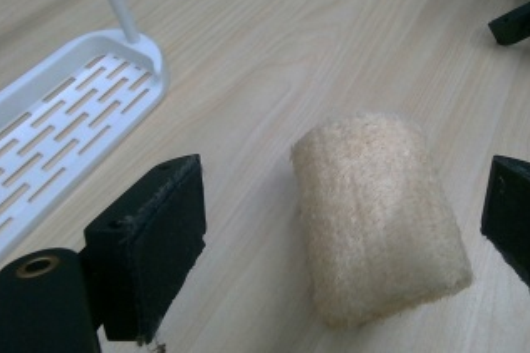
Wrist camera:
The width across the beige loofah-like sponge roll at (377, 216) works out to 0.055 m.
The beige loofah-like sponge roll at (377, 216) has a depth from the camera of 0.127 m.
